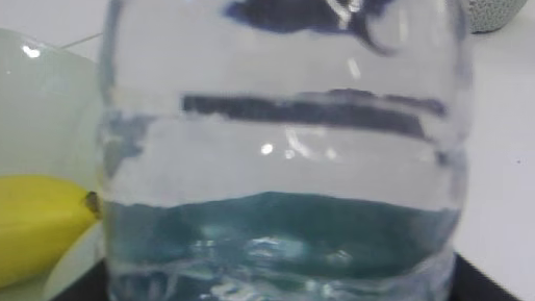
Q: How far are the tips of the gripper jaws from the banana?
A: roughly 9.2 centimeters
